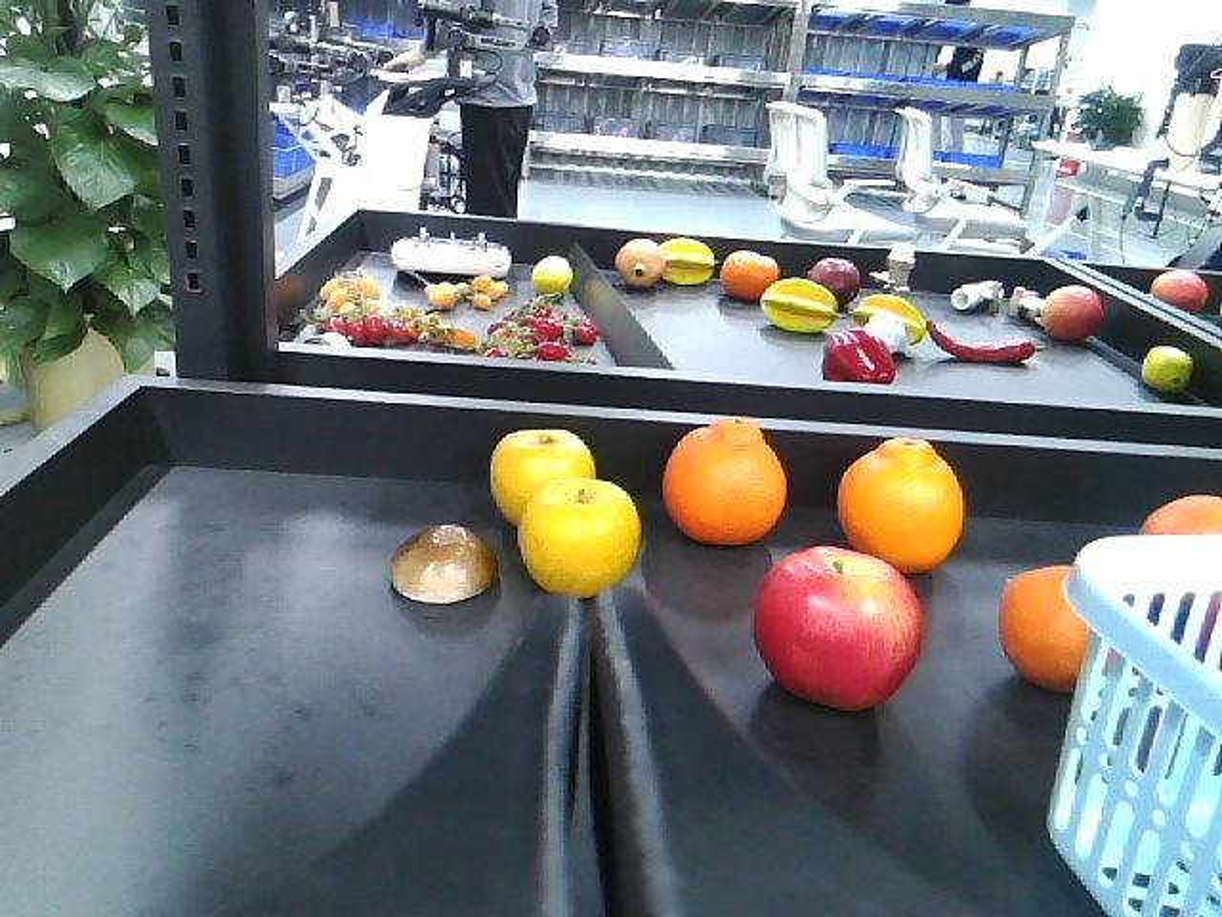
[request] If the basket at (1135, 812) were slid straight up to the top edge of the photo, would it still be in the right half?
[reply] yes
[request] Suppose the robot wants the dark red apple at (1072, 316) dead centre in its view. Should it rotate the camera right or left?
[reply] right
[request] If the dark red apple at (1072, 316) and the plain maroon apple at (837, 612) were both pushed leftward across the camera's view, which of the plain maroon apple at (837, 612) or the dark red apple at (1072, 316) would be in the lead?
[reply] the plain maroon apple
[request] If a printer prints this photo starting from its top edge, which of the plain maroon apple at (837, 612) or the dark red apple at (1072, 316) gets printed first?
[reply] the dark red apple
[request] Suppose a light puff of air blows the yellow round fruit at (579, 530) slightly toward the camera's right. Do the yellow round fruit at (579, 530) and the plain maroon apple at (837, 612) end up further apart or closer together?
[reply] closer together
